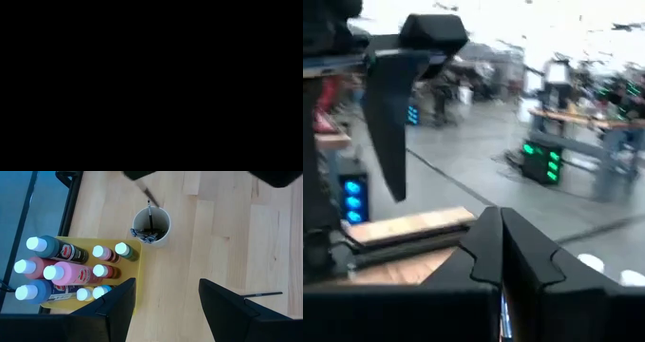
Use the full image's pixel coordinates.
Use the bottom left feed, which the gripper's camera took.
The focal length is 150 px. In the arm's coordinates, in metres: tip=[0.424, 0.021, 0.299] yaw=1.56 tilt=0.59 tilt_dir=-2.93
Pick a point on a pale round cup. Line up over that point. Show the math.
Pale round cup: pixel (151, 225)
Where the gripper would land: (174, 291)
Offset right in the picture ≈ -0.048 m
Offset up in the picture ≈ 0.152 m
Picture right, in the arm's axes = (cos(yaw), sin(yaw)) = (cos(1.56), sin(1.56)) = (0.011, 1.000)
Picture up, in the arm's axes = (-sin(yaw), cos(yaw)) = (-1.000, 0.011)
Move = offset right × picture right + offset up × picture up = -0.048 × (0.011, 1.000) + 0.152 × (-1.000, 0.011) = (-0.153, -0.046) m
Target = tip + move = (0.424, 0.021) + (-0.153, -0.046) = (0.271, -0.025) m
Length of the move = √((-0.153)² + (-0.046)²) = 0.160 m
Lined up before the move (within 0.02 m)? 0.160 ≥ 0.02, so no
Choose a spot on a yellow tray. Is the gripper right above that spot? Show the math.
Yellow tray: pixel (130, 273)
Where the gripper would land: (174, 291)
Offset right in the picture ≈ -0.120 m
Offset up in the picture ≈ 0.048 m
Picture right, in the arm's axes = (cos(yaw), sin(yaw)) = (cos(1.56), sin(1.56)) = (0.011, 1.000)
Picture up, in the arm's axes = (-sin(yaw), cos(yaw)) = (-1.000, 0.011)
Move = offset right × picture right + offset up × picture up = -0.120 × (0.011, 1.000) + 0.048 × (-1.000, 0.011) = (-0.049, -0.119) m
Target = tip + move = (0.424, 0.021) + (-0.049, -0.119) = (0.375, -0.098) m
Length of the move = √((-0.049)² + (-0.119)²) = 0.129 m
Lined up (within 0.02 m)? 0.129 ≥ 0.02, so no
